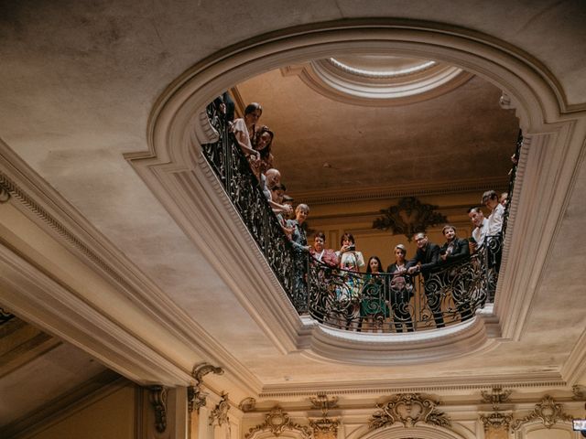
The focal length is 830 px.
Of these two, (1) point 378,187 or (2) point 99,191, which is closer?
(2) point 99,191

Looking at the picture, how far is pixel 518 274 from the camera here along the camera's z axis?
9.00 metres

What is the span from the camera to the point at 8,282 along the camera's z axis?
7.11 meters

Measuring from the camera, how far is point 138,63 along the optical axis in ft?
16.9

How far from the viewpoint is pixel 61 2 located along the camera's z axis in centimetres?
451

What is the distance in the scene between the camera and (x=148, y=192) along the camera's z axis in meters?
6.86

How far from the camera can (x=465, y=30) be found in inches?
196

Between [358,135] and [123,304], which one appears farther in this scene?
[358,135]

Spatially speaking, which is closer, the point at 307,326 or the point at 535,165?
the point at 535,165

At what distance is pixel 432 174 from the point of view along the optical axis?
16844 millimetres

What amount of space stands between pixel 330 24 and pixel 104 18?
131 centimetres

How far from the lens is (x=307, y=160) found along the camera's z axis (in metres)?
16.4

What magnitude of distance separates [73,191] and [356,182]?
10.8m

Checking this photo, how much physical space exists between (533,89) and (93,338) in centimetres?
548

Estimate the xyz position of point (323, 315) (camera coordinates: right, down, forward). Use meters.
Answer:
(0.44, 1.37, 11.91)

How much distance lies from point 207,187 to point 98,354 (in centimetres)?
341

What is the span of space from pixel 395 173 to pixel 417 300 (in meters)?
2.71

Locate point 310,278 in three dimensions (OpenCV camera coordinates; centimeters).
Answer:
(25, 83, 1165)

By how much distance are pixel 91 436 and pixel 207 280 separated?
399cm

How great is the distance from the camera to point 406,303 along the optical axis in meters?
12.2

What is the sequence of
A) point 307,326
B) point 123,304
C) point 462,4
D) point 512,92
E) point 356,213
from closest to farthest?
1. point 462,4
2. point 512,92
3. point 123,304
4. point 307,326
5. point 356,213

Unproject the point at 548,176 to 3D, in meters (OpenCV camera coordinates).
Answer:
(2.11, -0.36, 6.86)

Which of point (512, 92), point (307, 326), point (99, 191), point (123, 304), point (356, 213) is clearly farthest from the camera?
point (356, 213)
